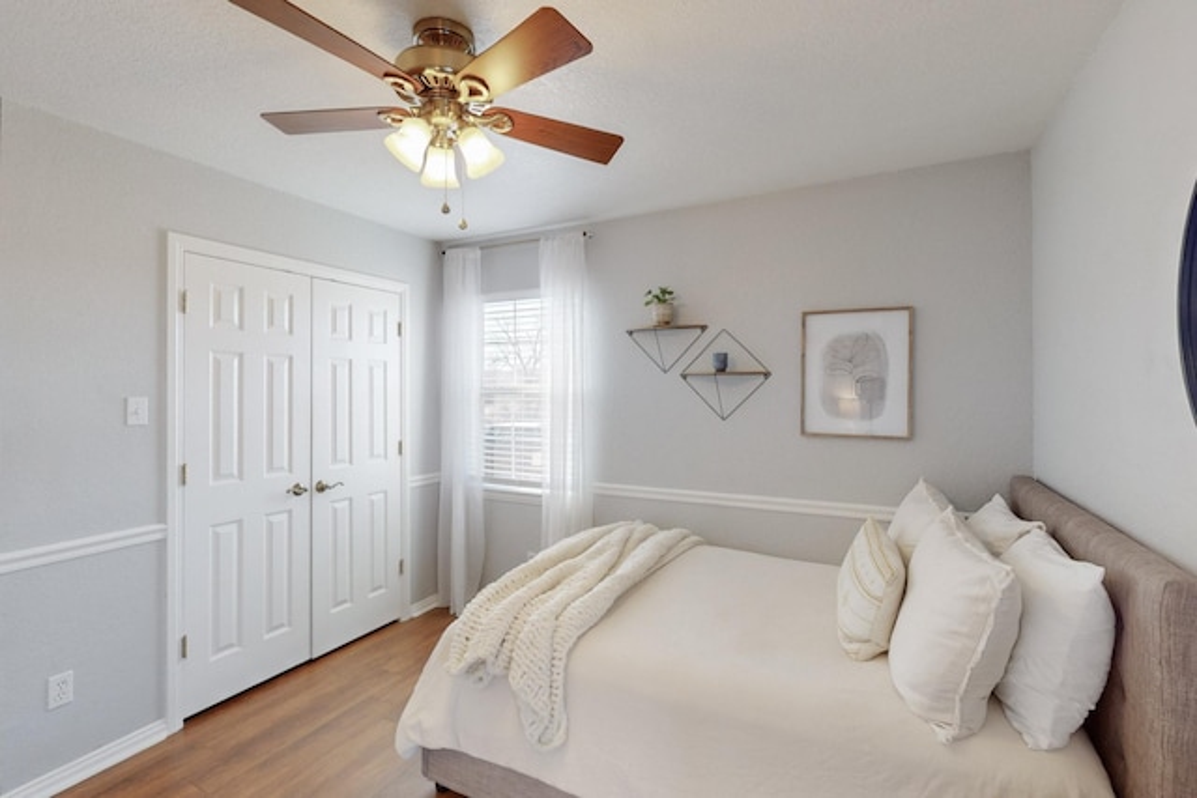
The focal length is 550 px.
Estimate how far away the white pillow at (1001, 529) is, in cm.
190.5
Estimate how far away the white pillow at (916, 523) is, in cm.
216.6
